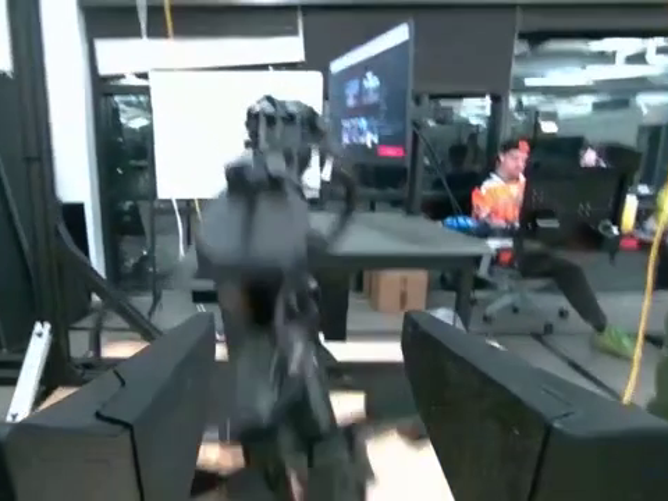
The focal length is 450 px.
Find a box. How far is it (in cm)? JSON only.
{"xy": [394, 285], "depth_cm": 333.2}
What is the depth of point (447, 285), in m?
3.351
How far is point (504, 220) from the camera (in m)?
2.468
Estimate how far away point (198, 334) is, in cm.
9.0
